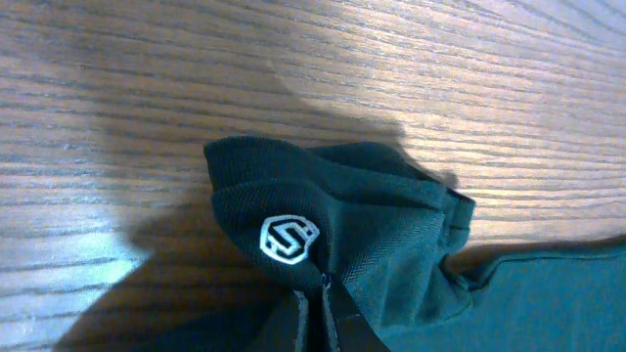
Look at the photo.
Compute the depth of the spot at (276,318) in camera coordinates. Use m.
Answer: 0.066 m
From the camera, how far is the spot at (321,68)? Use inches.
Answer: 5.5 in
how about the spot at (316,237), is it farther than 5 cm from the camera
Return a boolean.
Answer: true
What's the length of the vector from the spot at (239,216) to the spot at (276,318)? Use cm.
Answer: 3.6 cm
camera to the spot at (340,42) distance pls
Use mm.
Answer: 143 mm
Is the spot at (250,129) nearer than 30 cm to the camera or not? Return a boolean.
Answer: true
